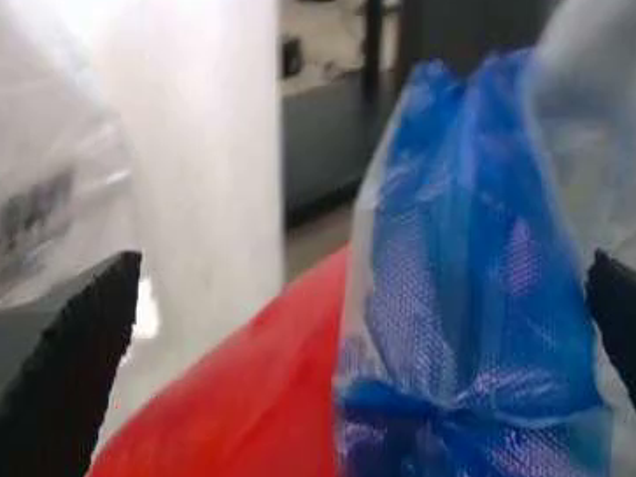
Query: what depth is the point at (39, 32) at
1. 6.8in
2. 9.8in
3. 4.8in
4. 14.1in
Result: 4.
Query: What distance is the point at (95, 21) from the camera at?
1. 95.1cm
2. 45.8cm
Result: 2.
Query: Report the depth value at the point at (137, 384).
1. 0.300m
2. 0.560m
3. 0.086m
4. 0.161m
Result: 2.
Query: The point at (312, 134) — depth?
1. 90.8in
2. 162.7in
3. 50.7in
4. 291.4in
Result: 3.
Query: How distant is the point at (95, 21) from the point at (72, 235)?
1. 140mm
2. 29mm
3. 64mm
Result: 1.
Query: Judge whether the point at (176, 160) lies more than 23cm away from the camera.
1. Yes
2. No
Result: 1.
